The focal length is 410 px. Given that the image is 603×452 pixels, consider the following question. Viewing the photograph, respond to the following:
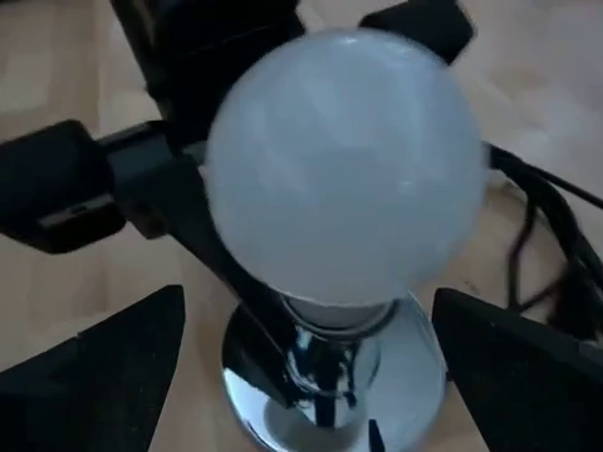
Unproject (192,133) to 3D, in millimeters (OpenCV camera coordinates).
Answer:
(-43, -36, 159)

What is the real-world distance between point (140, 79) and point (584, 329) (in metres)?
0.357

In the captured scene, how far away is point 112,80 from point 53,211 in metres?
0.260

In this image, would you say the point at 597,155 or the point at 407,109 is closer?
the point at 407,109

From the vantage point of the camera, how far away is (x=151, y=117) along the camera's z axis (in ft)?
1.029

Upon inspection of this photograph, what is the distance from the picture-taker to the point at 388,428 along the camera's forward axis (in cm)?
18.1

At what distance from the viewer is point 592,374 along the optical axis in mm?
64

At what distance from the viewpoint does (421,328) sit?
0.208 meters

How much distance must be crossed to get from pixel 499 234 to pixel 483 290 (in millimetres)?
41

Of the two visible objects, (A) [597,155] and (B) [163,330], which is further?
(A) [597,155]

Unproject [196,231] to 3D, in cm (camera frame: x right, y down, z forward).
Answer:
(-3.7, 0.2, 14.2)

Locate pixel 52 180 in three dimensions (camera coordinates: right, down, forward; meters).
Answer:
(-0.079, -0.015, 0.123)

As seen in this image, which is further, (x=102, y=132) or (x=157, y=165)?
(x=102, y=132)

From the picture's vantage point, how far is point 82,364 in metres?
0.061

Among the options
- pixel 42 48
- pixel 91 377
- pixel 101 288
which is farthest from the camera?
pixel 42 48

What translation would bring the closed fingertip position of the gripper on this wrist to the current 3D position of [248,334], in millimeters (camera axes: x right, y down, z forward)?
(-29, 35, 93)

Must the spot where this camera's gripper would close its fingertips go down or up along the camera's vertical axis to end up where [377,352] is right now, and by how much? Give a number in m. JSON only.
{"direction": "down", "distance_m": 0.041}

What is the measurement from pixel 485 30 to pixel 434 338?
0.312 metres

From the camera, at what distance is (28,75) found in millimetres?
353

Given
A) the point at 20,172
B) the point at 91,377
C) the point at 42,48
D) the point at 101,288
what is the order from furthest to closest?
the point at 42,48 → the point at 101,288 → the point at 20,172 → the point at 91,377

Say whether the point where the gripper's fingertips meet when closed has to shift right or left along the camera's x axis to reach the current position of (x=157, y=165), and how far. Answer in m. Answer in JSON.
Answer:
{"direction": "left", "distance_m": 0.051}

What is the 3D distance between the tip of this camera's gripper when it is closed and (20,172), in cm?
9.8

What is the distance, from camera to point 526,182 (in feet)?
0.870

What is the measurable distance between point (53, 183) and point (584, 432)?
142mm

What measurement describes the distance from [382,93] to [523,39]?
1.230 ft

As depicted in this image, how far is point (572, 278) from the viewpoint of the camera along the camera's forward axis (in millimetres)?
229

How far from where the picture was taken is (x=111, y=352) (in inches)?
2.60
